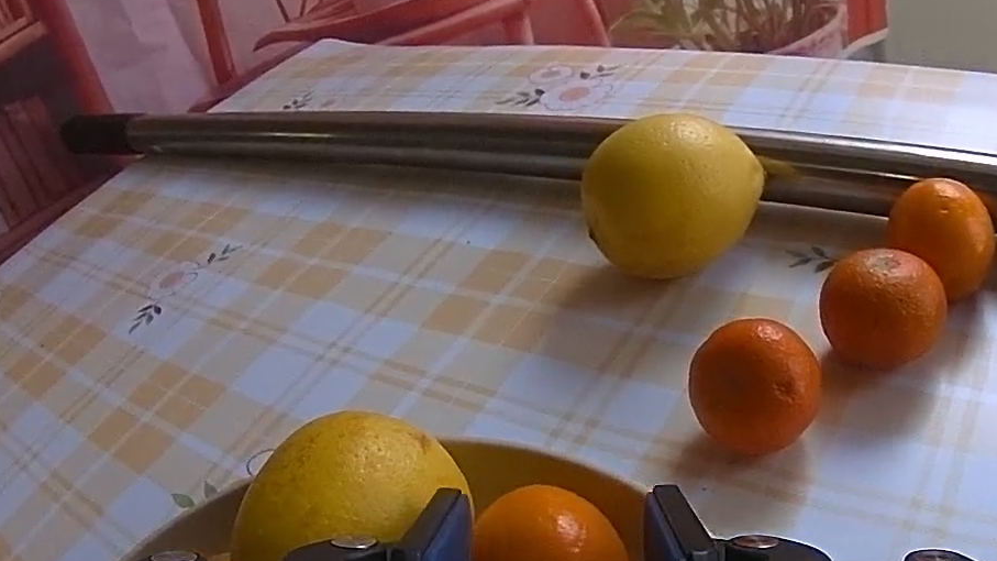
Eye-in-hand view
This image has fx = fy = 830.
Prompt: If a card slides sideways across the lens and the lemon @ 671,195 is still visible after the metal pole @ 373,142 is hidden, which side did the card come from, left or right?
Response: left

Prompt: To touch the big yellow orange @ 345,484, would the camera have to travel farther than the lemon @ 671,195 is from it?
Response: no

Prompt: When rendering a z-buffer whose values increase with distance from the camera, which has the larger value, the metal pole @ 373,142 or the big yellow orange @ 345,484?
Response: the metal pole

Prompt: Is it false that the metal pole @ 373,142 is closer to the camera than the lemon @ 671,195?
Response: yes

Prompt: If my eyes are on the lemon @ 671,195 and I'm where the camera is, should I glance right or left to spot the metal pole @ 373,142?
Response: left

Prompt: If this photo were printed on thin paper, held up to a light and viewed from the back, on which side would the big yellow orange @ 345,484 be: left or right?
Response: right

